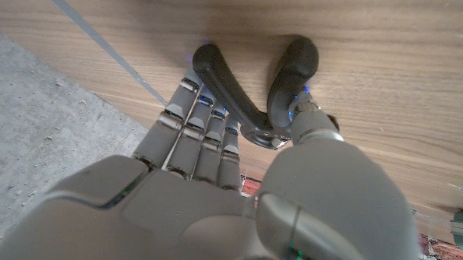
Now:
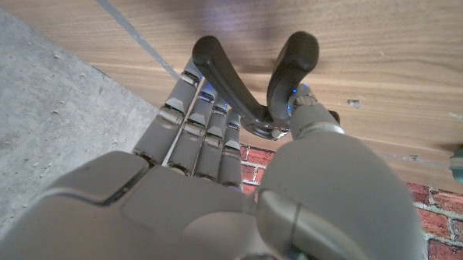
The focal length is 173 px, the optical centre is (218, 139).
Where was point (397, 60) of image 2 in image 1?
[396, 136]
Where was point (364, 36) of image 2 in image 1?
[364, 114]
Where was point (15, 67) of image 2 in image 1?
[14, 94]
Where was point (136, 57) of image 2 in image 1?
[137, 94]
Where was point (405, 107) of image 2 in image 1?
[404, 172]
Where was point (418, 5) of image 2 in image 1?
[417, 101]
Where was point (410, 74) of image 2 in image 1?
[409, 148]
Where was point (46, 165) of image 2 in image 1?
[30, 193]
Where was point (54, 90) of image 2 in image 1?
[51, 116]
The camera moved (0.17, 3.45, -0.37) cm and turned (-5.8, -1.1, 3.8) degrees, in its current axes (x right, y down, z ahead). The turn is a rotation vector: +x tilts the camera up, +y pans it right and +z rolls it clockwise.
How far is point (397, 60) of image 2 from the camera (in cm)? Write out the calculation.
In image 1: (396, 136)
Lens distortion: small, but non-square pixels can throw off triangulation
Depth by eye ≈ 14.5 cm
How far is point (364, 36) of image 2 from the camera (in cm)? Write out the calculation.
In image 1: (364, 114)
Lens distortion: small, but non-square pixels can throw off triangulation
Depth by eye ≈ 13.4 cm
